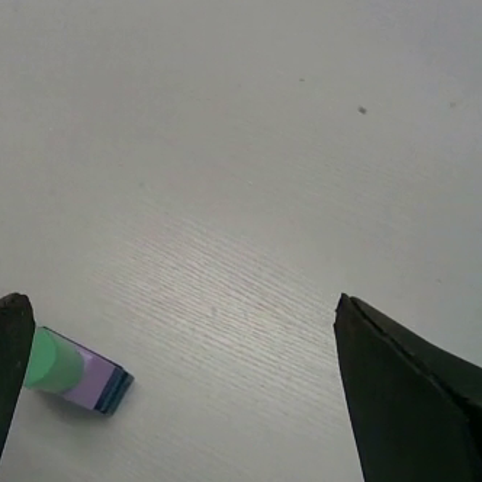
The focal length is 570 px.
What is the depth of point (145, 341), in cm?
40.4
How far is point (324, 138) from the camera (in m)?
0.453
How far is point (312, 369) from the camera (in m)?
0.397
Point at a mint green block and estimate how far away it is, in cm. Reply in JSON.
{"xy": [55, 362], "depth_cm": 27.8}
